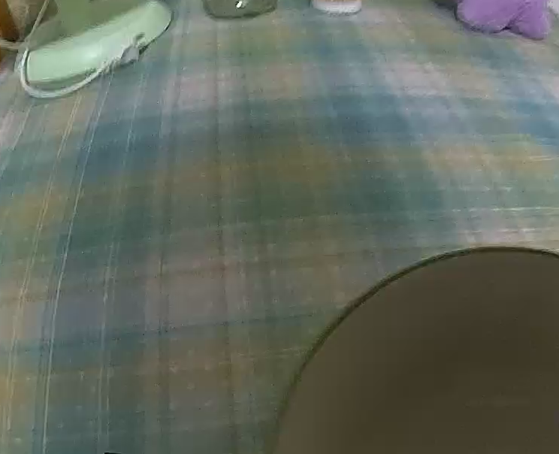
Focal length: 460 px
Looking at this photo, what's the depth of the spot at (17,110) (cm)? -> 36.6
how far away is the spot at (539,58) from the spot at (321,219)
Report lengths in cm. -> 34.4
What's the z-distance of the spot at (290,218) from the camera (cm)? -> 26.2
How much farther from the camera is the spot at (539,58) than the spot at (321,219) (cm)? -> 15.3
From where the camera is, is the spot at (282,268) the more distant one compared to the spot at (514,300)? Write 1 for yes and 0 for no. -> 1
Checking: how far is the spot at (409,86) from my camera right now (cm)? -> 35.5
